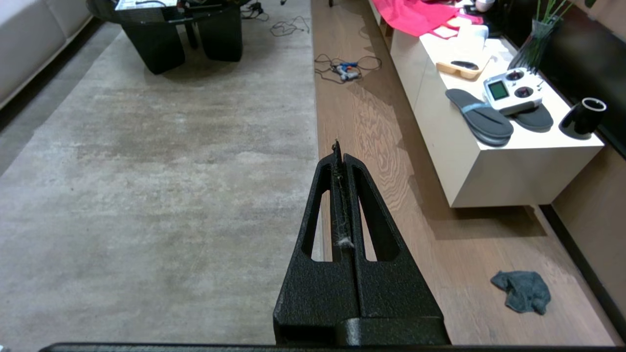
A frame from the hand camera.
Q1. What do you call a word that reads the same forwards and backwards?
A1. A palindrome

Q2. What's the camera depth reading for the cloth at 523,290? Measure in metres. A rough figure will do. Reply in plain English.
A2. Somewhere near 1.0 m.

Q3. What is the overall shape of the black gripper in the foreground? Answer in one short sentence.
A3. It is roughly triangular, narrowing to a point at the top, with long slots cut through it.

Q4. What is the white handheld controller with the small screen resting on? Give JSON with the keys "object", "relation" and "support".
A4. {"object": "white handheld controller", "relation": "on", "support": "long white cabinet"}

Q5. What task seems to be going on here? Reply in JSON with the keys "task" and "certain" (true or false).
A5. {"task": "possibly tidying the room, such as picking up a dark cloth from the floor", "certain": false}

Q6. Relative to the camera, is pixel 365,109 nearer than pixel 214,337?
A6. No

